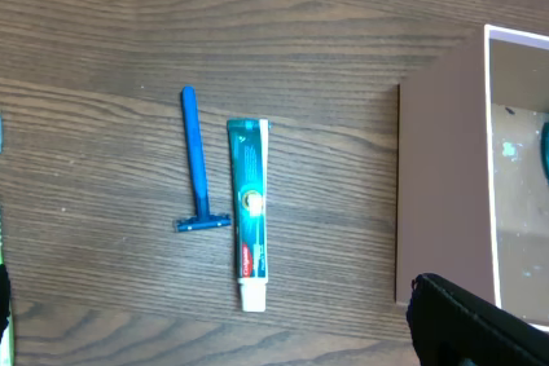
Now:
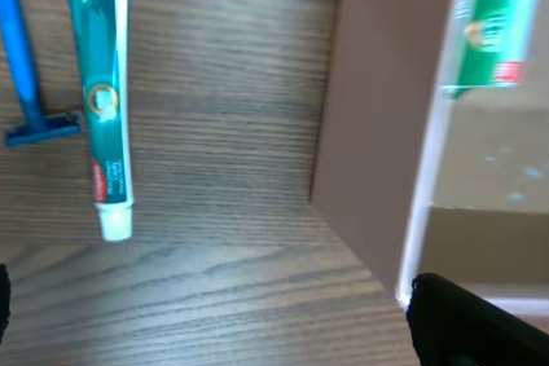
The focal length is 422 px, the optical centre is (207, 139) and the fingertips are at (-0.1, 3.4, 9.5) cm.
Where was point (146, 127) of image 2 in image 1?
[272, 229]
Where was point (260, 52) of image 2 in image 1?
[350, 182]
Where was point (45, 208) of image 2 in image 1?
[192, 288]
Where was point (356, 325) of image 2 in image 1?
out of view
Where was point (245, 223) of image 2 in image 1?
[346, 314]
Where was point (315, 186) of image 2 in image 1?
[397, 287]
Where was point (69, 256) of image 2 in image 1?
[205, 333]
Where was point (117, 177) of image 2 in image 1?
[260, 257]
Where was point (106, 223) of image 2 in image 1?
[246, 296]
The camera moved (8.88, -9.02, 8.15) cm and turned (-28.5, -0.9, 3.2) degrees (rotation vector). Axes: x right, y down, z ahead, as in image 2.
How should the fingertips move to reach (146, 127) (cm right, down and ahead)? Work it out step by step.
Match in image 1: (272, 229)
Lens distortion: small
Corrected for the turn = (272, 229) rotated by (28.5, 0.9, -3.2) degrees = (279, 10)
Shift in x = 279 - 146 = 133 px
Pixels from centre = 279 - 207 = 72 px
Depth = (focal length · move right - pixels from centre · move ahead) / shift = (422 · 8.88 - 72 · 8.15) / 133 = (3747.36 - 586.8) / 133 = 3160.56 / 133 = 23.8 cm
Right of the camera = (x - centre x) · depth / focal length = (146 - 207) · 23.8 / 422 = -3.4 cm
Down from the camera = (y - centre y) · depth / focal length = (127 - 139) · 23.8 / 422 = -0.7 cm
Offset = (right, down, depth) - fingertips = (-3.4, -0.7, 23.8) - (-0.1, 3.4, 9.5) = (-3.3, -4.1, 14.3) cm
Is that point where the fingertips would close? no
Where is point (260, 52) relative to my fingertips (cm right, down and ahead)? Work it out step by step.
Match in image 1: (350, 182)
Lens distortion: small
Corrected for the turn = (350, 182) rotated by (28.5, 0.9, -3.2) degrees = (366, -47)
Shift in x = 366 - 260 = 106 px
Pixels from centre = 366 - 207 = 159 px
Depth = (focal length · move right - pixels from centre · move ahead) / shift = (422 · 8.88 - 159 · 8.15) / 106 = (3747.36 - 1295.85) / 106 = 2451.51 / 106 = 23.1 cm
Right of the camera = (x - centre x) · depth / focal length = (260 - 207) · 23.1 / 422 = 2.9 cm
Down from the camera = (y - centre y) · depth / focal length = (52 - 139) · 23.1 / 422 = -4.8 cm
Offset = (right, down, depth) - fingertips = (2.9, -4.8, 23.1) - (-0.1, 3.4, 9.5) = (3.0, -8.2, 13.6) cm
Is that point where the fingertips would close? no
